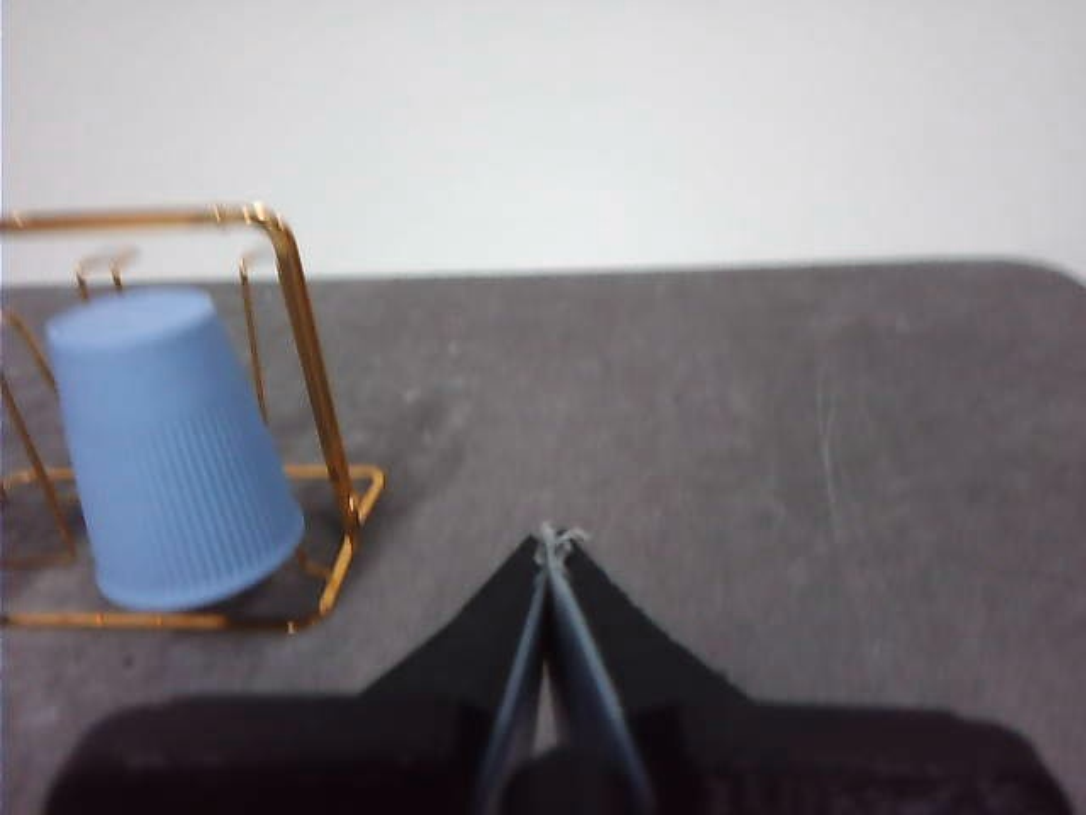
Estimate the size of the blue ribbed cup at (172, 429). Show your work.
Real size ≈ 12.4 cm
Opposite edges: (142, 289), (211, 601)
Size in pixels = √((211 - 142)² + (601 - 289)²) = 320 px
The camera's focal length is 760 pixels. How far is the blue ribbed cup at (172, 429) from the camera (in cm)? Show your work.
Depth = focal length × real size / size in pixels = 760 × 12.4 / 320 = 29.4 cm
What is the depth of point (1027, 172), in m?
0.70
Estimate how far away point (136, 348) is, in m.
0.26
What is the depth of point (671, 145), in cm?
70.9
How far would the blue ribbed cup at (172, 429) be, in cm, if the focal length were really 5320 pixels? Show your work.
Depth = focal length × real size / size in pixels = 5320 × 12.4 / 320 = 206.2 cm
